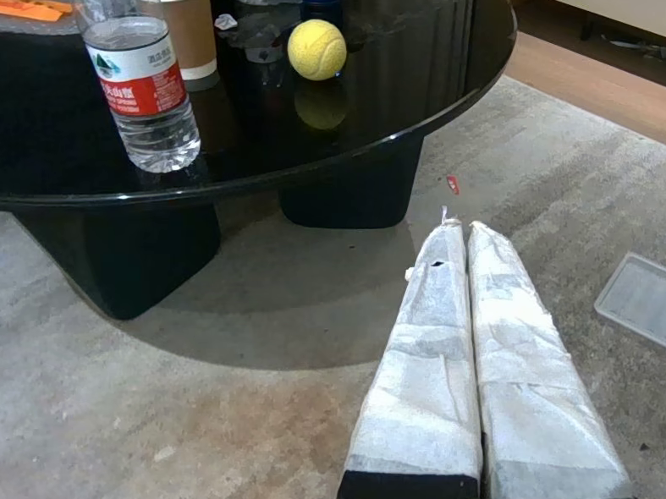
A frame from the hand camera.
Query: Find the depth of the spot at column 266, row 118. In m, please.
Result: That's 0.593 m.
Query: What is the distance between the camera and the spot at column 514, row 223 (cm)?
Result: Its depth is about 107.7 cm.
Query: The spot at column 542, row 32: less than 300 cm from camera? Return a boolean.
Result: True
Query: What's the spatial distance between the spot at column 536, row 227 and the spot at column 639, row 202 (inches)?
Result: Close to 10.2 in.
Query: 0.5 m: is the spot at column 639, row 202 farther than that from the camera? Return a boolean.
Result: True
